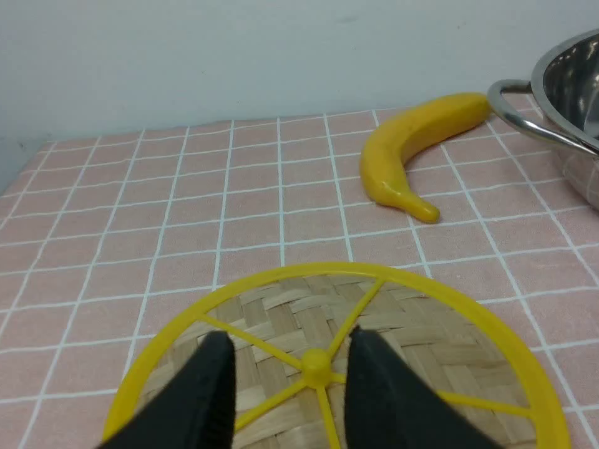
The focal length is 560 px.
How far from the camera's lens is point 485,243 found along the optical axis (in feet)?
1.233

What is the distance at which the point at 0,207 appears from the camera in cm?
46.6

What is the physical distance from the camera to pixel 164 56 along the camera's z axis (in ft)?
1.679

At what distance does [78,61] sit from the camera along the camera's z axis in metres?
0.511

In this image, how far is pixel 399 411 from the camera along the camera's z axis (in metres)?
0.083

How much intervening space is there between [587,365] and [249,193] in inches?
10.38

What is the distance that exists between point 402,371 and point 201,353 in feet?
0.116

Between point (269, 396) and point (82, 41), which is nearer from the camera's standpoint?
point (269, 396)

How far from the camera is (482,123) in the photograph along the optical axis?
1.658ft

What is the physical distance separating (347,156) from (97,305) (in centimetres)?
23.8

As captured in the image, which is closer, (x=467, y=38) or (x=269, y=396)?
(x=269, y=396)

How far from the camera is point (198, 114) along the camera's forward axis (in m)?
0.550

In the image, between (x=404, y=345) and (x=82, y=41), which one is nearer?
(x=404, y=345)

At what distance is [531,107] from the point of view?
1.704ft

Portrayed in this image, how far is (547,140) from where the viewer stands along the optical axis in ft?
1.184

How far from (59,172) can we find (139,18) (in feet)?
0.507

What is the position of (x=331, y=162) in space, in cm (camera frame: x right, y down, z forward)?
(2.7, -5.3, 47.8)

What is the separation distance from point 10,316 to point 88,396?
0.096 metres

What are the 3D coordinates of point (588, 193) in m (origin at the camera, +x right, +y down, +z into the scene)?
(0.188, -0.020, 0.376)

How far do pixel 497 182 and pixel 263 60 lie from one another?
234 millimetres

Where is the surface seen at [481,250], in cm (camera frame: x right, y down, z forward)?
(11.8, 1.7, 37.1)
